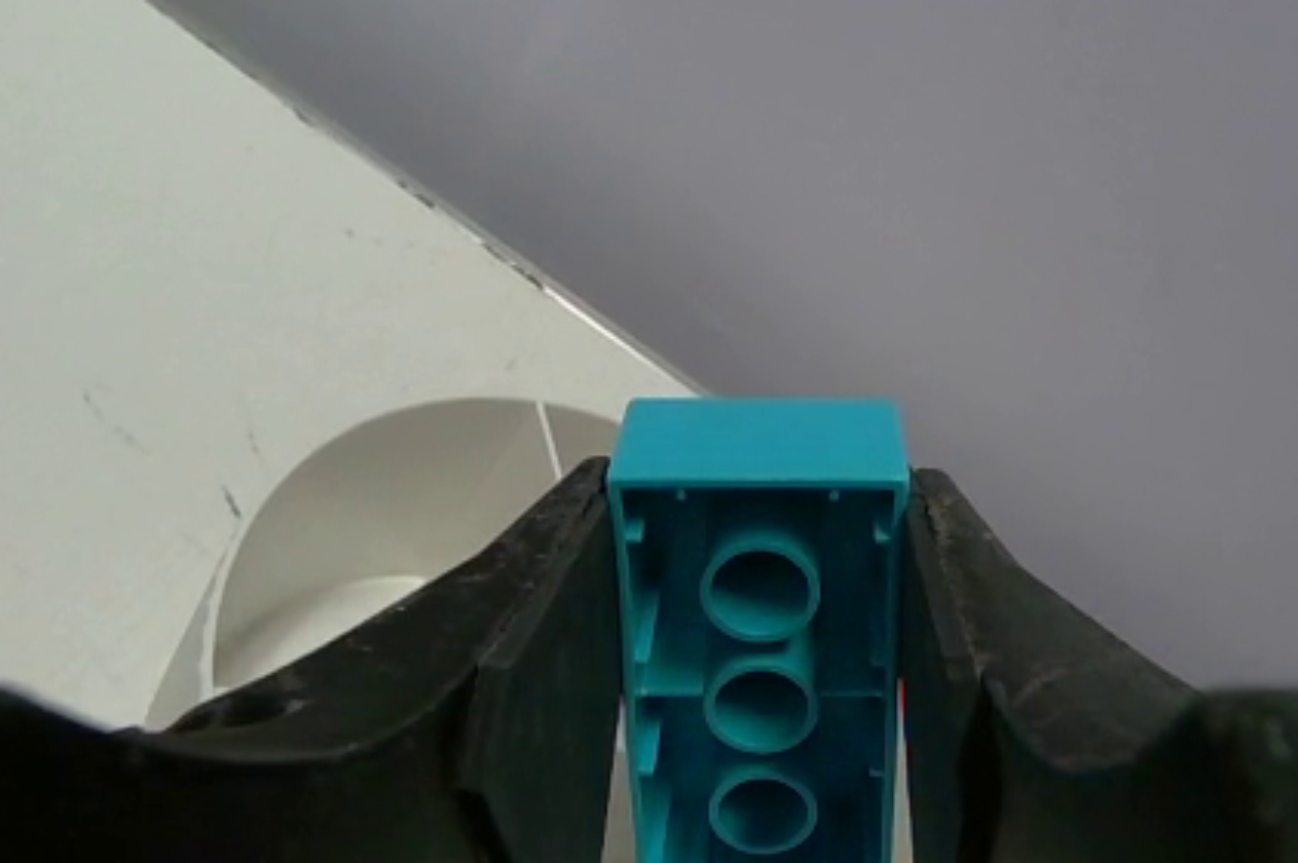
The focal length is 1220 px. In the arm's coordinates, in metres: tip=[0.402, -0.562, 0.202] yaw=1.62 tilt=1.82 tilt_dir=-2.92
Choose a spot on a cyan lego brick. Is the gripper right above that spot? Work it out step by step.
Cyan lego brick: at (756, 531)
Where the gripper would land: (765, 493)
Offset right in the image ≈ -0.004 m
Offset up in the image ≈ -0.016 m
Image right, in the arm's axes = (cos(yaw), sin(yaw)) = (cos(1.62), sin(1.62)) = (-0.049, 0.999)
Image up, in the arm's axes = (-sin(yaw), cos(yaw)) = (-0.999, -0.049)
Move = offset right × image right + offset up × image up = -0.004 × (-0.049, 0.999) + (-0.016) × (-0.999, -0.049) = (0.016, -0.003) m
Target = tip + move = (0.402, -0.562) + (0.016, -0.003) = (0.418, -0.565) m
Distance to move = √(0.016² + (-0.003)²) = 0.016 m
Lined up (within 0.02 m)? 0.016 < 0.02, so yes
